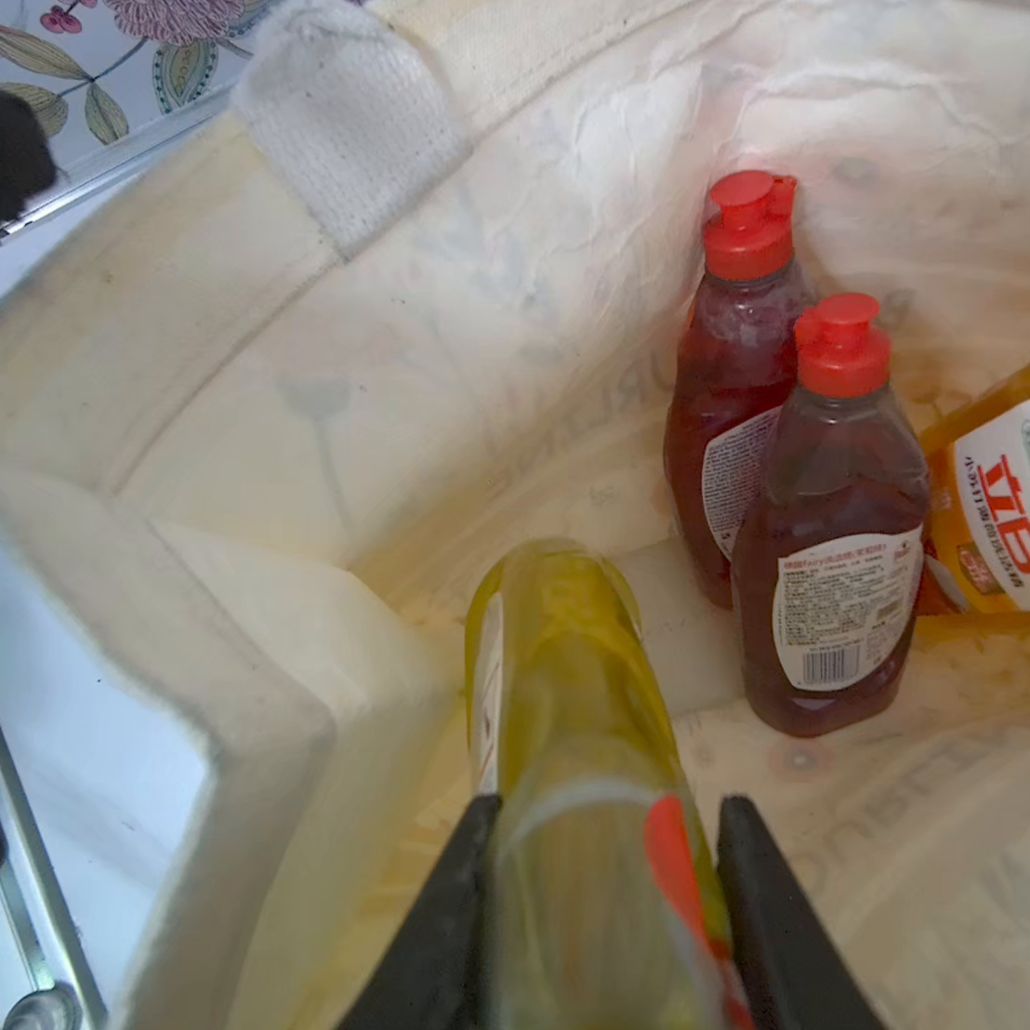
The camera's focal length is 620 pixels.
Query: To get to the red-capped bottle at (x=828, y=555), must the bag at (x=326, y=373) move right or left in the picture?
(a) left (b) right
Result: (b) right
Query: To put the bag at (x=326, y=373) at the red-capped bottle, which way in the frame must it move? Select up or down.
(a) down (b) up
Result: (a) down
Query: Would a robot that picked up the red-capped bottle and carried it to the bag at (x=326, y=373) need to move it farther from the camera or closer to the camera?
(a) closer (b) farther
Result: (a) closer
Query: Quick one: the red-capped bottle narrower than 0.1 m?
(a) No (b) Yes
Result: (b) Yes
